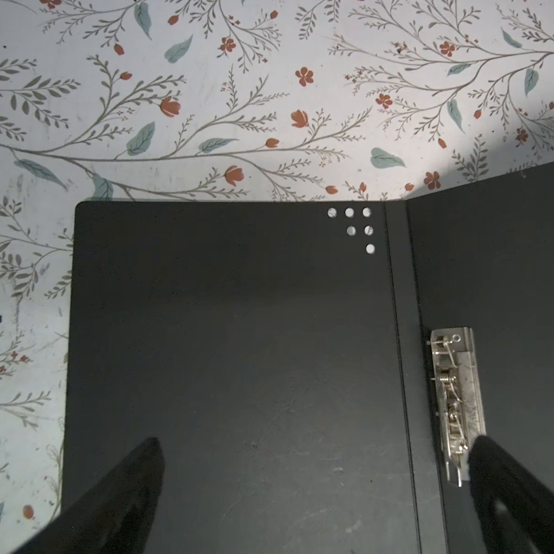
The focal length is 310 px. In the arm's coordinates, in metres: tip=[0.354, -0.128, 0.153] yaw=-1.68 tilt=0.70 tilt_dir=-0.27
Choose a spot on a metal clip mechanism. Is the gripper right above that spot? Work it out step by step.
Metal clip mechanism: pixel (458, 391)
Going straight down, the gripper lands at: (287, 395)
Offset right in the picture ≈ 0.123 m
Offset up in the picture ≈ 0.002 m
Picture right, in the arm's axes = (cos(yaw), sin(yaw)) = (cos(-1.68), sin(-1.68)) = (-0.109, -0.994)
Picture up, in the arm's axes = (-sin(yaw), cos(yaw)) = (0.994, -0.109)
Move = offset right * picture right + offset up * picture up = 0.123 * (-0.109, -0.994) + 0.002 * (0.994, -0.109) = (-0.011, -0.122) m
Target = tip + move = (0.354, -0.128) + (-0.011, -0.122) = (0.343, -0.250) m
Length of the move = sqrt((-0.011)^2 + (-0.122)^2) = 0.122 m
Lined up (within 0.02 m)? 0.122 >= 0.02, so no
